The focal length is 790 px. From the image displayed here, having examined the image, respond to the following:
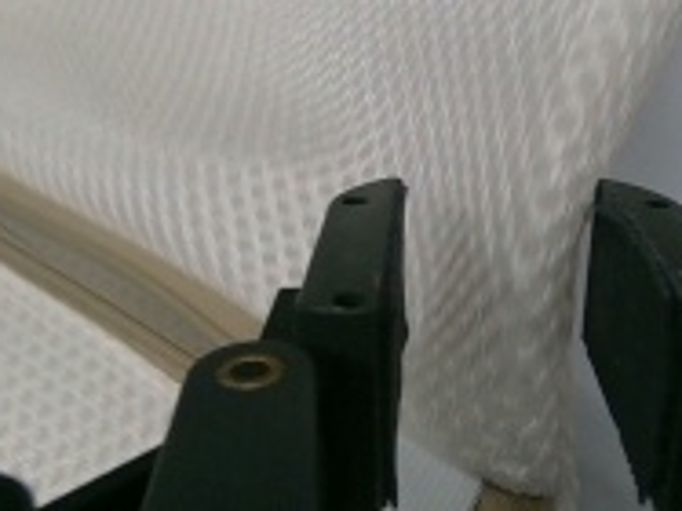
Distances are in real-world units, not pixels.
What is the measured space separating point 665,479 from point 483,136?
0.227 ft

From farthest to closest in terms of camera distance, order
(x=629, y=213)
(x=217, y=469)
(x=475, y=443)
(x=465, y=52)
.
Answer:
(x=465, y=52) > (x=475, y=443) > (x=629, y=213) > (x=217, y=469)

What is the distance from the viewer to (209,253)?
6.10 inches

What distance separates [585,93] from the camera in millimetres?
110

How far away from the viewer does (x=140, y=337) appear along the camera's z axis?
15.6 centimetres

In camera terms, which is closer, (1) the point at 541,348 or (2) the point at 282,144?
(1) the point at 541,348

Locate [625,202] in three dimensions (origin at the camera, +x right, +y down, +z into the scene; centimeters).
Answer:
(3.4, -0.6, 9.3)

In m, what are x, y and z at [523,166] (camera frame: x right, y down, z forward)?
(0.028, -0.013, 0.117)

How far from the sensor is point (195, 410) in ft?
0.22

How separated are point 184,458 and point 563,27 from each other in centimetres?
10.2

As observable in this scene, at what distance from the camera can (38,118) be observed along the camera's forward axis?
0.19 meters

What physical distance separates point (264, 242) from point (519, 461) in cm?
6.3

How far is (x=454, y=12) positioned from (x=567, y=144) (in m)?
0.06

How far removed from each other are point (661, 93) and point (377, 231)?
0.288 feet

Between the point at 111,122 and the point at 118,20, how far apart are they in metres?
0.03

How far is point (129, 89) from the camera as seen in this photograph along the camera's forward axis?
0.19m

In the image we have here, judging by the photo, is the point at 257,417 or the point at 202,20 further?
the point at 202,20

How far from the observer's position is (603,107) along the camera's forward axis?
10.9cm

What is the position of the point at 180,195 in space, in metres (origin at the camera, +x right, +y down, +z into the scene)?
(-0.032, -0.012, 0.165)

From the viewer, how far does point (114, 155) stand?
0.18 meters

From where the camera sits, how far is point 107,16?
201 mm

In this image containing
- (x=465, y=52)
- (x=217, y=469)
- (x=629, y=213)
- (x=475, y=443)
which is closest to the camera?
(x=217, y=469)

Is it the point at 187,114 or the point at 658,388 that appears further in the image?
the point at 187,114
